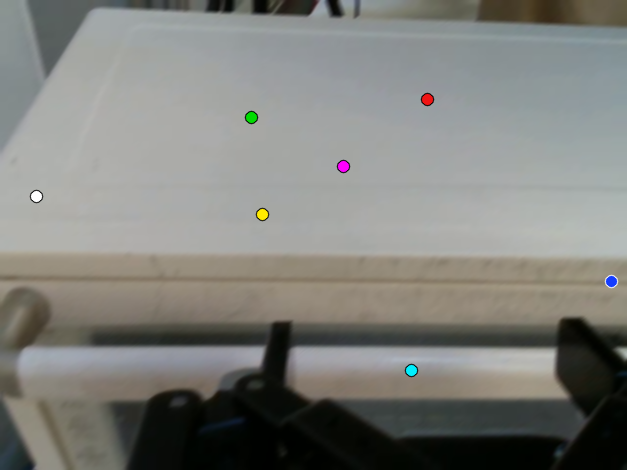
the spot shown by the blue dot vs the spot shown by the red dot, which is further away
Between the spot shown by the blue dot and the spot shown by the red dot, the object deeper in the scene is the spot shown by the red dot.
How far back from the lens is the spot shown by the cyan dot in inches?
The camera depth at the spot shown by the cyan dot is 10.1 inches.
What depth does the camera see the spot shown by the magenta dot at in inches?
The spot shown by the magenta dot lies at roughly 13.2 inches from the camera.
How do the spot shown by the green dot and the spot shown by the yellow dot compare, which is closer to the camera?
The nearer to the camera, of the spot shown by the green dot and the spot shown by the yellow dot, is the spot shown by the yellow dot.
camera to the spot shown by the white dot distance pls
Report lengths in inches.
The range from the camera to the spot shown by the white dot is 11.8 inches.
